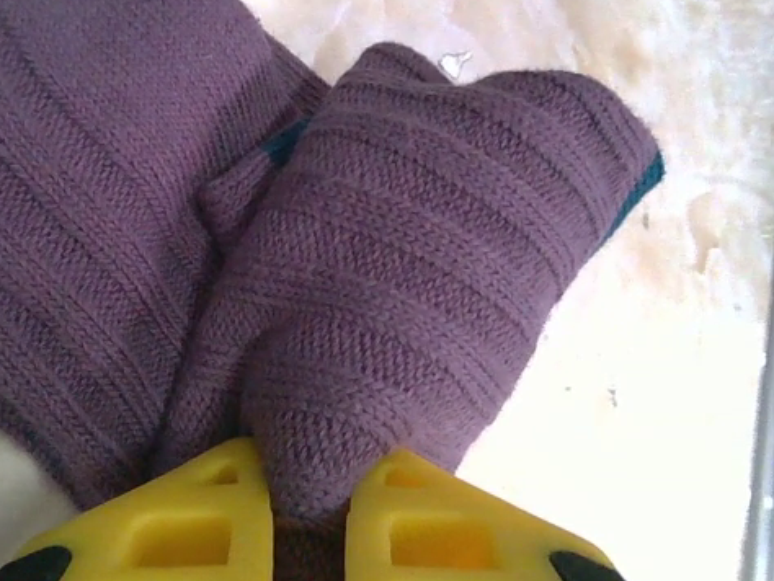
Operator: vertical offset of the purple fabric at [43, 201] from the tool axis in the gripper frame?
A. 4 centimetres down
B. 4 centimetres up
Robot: B
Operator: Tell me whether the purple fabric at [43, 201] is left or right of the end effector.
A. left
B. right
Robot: A
